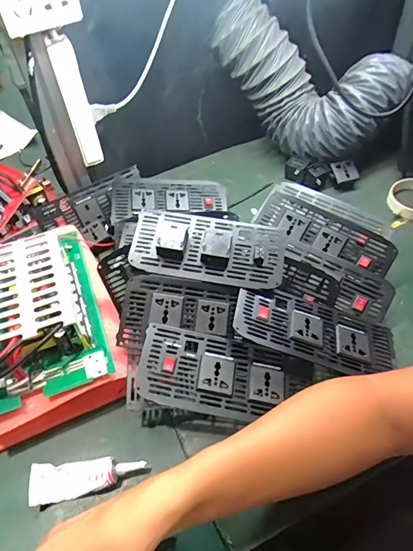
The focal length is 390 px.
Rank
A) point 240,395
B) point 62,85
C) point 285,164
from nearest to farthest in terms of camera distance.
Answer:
point 240,395 < point 62,85 < point 285,164

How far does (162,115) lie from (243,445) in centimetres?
58.6

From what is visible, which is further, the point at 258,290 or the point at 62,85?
the point at 62,85

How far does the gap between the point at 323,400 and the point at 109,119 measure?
56.6 cm

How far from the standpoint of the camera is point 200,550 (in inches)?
13.94

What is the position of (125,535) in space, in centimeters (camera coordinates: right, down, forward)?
(-5.5, 17.7, 25.3)

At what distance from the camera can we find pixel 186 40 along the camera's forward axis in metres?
0.627

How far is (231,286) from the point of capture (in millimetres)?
469

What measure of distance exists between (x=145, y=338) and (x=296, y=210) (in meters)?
0.290

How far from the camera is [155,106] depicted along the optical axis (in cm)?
68.6

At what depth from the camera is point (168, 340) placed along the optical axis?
0.433 metres

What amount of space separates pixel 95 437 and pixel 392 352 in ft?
1.169

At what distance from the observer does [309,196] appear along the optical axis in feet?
1.981

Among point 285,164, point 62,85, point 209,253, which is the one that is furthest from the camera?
point 285,164

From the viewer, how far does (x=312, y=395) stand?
1.170 feet

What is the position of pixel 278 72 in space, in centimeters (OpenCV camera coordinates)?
(11.3, -32.1, 63.8)

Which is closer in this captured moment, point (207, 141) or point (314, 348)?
point (314, 348)

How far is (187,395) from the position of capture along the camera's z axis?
1.313 feet

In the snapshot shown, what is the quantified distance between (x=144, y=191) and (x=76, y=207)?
0.115 metres

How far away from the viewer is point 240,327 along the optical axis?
42.4 cm

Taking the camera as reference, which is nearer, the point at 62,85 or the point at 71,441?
the point at 71,441

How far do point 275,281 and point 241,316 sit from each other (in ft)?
0.224

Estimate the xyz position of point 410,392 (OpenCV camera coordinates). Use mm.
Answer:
(172, 100, 333)
